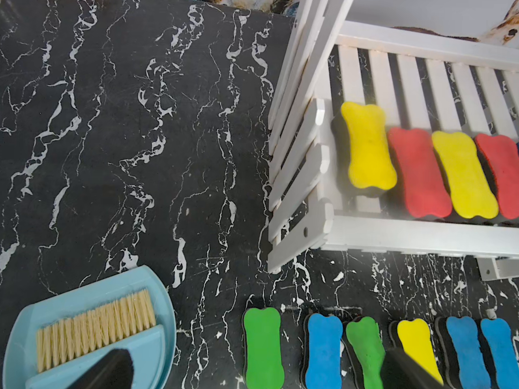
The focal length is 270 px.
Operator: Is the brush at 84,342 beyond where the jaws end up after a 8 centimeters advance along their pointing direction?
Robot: yes
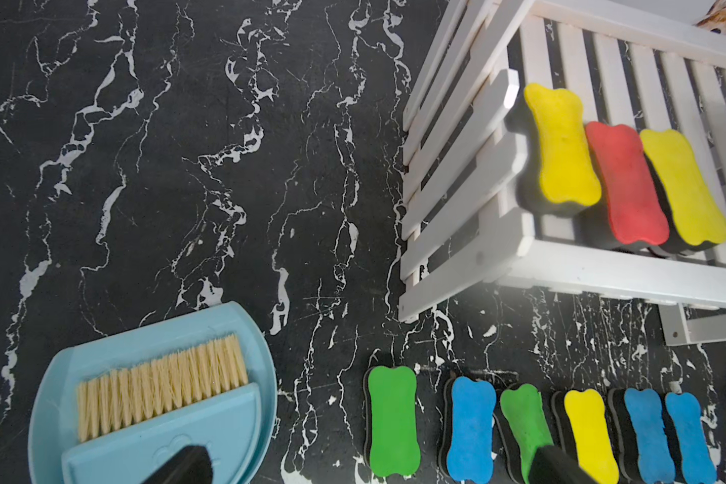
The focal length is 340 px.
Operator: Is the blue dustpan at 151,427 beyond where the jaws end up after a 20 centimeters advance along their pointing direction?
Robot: no
